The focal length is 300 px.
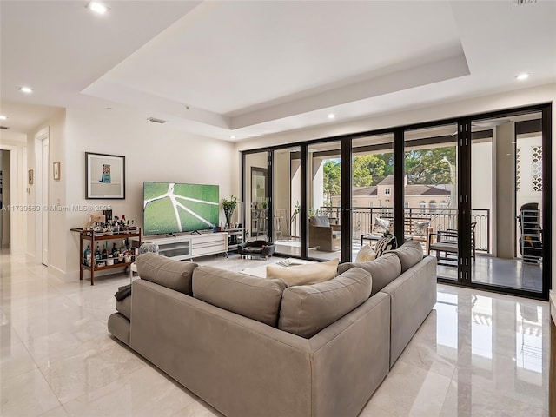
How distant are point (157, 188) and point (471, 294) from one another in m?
4.96

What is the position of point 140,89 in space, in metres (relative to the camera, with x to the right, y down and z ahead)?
(-1.92, -1.66, 4.18)

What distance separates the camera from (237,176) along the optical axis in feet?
22.7

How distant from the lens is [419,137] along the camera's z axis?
15.1ft

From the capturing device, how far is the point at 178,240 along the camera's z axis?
17.5 ft

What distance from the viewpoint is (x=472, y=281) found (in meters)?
4.16

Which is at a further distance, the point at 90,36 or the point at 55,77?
the point at 55,77

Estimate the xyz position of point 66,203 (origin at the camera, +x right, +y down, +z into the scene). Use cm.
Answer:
(-310, -7, 440)

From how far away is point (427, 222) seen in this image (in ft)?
15.3

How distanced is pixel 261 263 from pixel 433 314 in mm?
3198

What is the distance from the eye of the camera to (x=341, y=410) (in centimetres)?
144

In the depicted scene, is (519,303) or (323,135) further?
(323,135)

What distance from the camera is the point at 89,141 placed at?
4605mm

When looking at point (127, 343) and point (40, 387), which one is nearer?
point (40, 387)

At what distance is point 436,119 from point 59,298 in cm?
549

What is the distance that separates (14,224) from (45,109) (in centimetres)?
432

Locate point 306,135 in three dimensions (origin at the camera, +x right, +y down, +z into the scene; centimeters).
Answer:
(54, -138, 570)

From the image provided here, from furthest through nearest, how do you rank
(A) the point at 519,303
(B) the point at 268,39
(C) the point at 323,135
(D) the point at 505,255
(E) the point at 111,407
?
(C) the point at 323,135, (D) the point at 505,255, (A) the point at 519,303, (B) the point at 268,39, (E) the point at 111,407

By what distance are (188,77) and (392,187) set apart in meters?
3.42

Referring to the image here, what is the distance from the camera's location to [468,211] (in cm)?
414

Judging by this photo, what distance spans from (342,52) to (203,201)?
3.87 metres

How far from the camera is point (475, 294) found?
3.87 m

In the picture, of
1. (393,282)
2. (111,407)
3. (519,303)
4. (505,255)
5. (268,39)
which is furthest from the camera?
(505,255)
